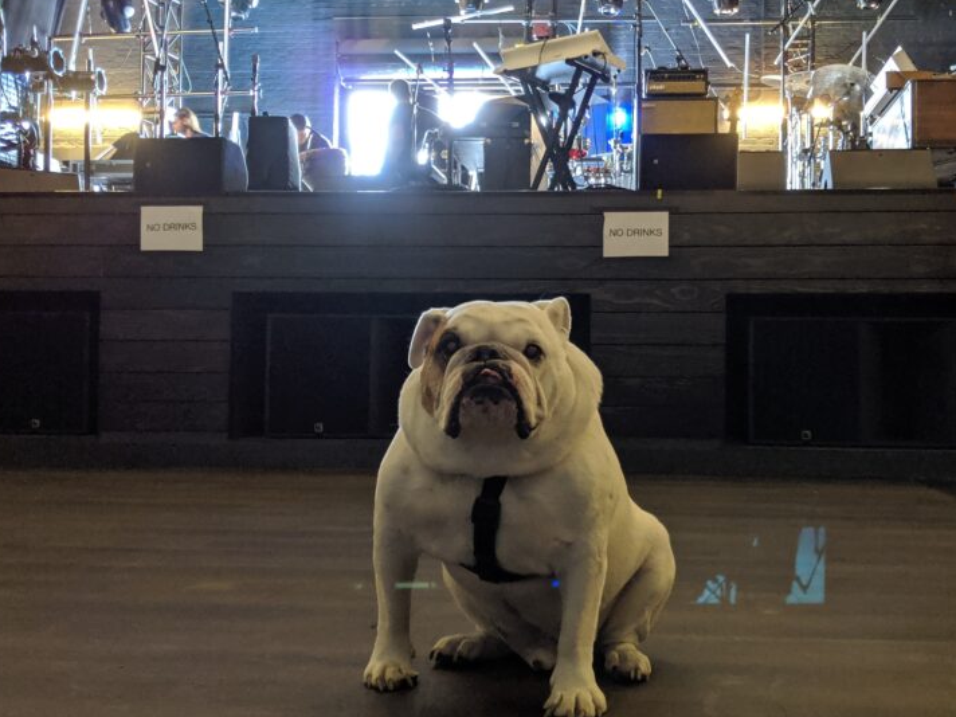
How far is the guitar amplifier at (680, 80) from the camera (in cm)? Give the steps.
Endpoints: (643, 82), (709, 81)
Actual span: about 23.7 cm
Apparent span = sqrt((709 - 643)^2 + (82 - 81)^2) = 66 px
Focal length: about 940 px
Distance = focal length * actual span / apparent span = 940 * 23.7 / 66 = 337.5 cm
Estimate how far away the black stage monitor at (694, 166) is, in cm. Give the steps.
Endpoints: (639, 163), (737, 161)
Actual span: about 31.9 cm
Apparent span = sqrt((737 - 639)^2 + (163 - 161)^2) = 98 px
Distance = focal length * actual span / apparent span = 940 * 31.9 / 98 = 306.0 cm
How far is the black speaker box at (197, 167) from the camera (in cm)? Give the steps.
Endpoints: (133, 167), (246, 167)
Actual span: about 38.0 cm
Apparent span = 246 - 133 = 113 px
Distance = focal length * actual span / apparent span = 940 * 38.0 / 113 = 316.1 cm
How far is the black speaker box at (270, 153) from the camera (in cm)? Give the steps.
Endpoints: (273, 115), (273, 191)
Actual span: about 27.5 cm
Apparent span = 191 - 115 = 76 px
Distance = focal length * actual span / apparent span = 940 * 27.5 / 76 = 340.1 cm
